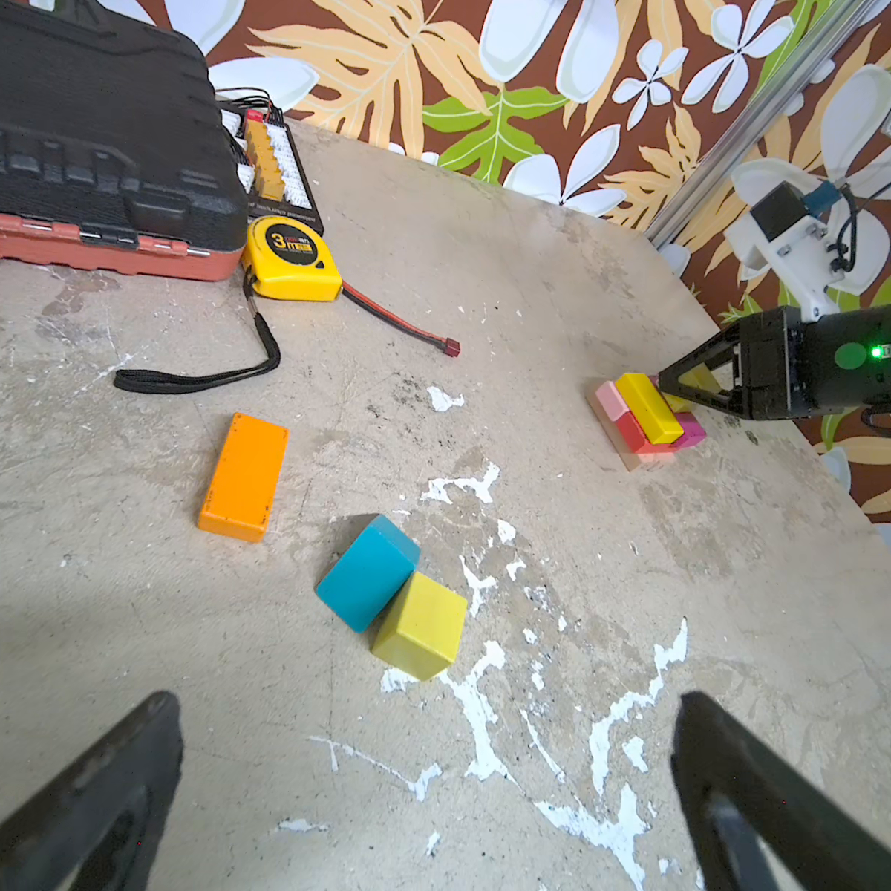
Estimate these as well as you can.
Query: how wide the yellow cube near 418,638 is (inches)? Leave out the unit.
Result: 1.3
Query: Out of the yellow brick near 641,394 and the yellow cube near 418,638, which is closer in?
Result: yellow cube
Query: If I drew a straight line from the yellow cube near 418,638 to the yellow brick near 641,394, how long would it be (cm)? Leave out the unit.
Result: 27.9
